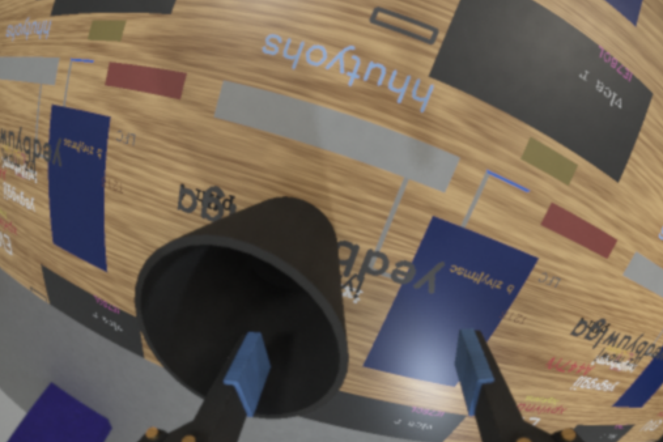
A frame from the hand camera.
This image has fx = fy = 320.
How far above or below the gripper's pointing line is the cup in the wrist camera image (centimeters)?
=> 0.3 cm up
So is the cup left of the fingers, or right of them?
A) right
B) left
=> B
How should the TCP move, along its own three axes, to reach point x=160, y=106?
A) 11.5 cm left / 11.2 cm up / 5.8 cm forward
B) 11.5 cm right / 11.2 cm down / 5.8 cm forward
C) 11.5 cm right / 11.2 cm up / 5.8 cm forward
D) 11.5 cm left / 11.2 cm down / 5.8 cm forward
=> A
